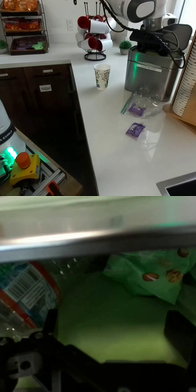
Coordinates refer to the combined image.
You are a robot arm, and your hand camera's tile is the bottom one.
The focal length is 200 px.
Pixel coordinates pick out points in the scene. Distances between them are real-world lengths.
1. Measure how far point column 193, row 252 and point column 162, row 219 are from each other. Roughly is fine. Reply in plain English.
About 0.14m.
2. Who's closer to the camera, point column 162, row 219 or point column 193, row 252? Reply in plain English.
I'd say point column 162, row 219.
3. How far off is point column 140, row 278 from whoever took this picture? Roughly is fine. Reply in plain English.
0.20m from the camera.
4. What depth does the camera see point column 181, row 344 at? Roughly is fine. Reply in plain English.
About 0.14m.
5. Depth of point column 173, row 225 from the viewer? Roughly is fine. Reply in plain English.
Point column 173, row 225 sits about 0.07m away.
